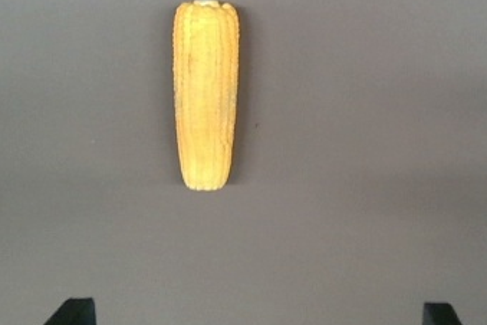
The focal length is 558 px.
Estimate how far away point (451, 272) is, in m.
0.519
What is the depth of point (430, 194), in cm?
50.0
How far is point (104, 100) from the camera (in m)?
0.480
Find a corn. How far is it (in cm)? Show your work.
Location: (207, 94)
Edge pixels: (174, 95), (237, 95)
Apparent span = 237 - 174 = 63 px
True span ≈ 5.0 cm
Distance = focal length × true span / apparent span = 558 × 5.0 / 63 = 44.3 cm
